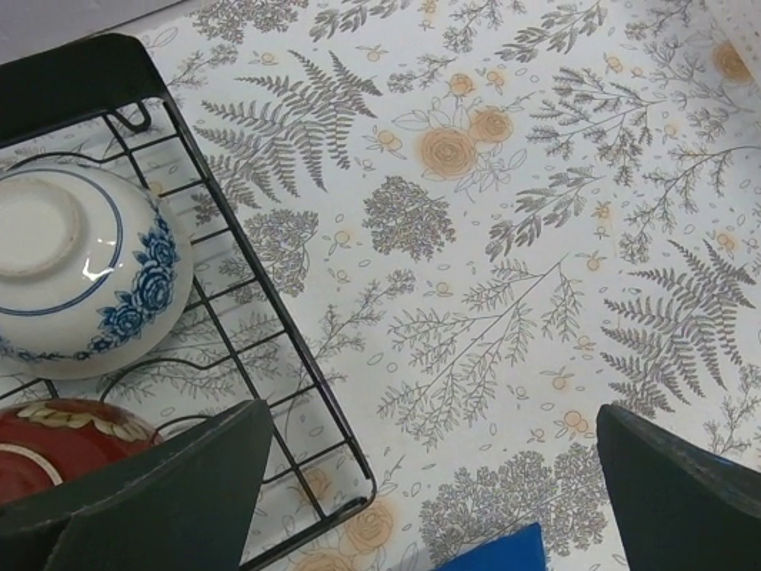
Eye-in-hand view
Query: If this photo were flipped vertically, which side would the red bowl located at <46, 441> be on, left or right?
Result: left
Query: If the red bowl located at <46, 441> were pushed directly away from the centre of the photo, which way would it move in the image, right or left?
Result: left
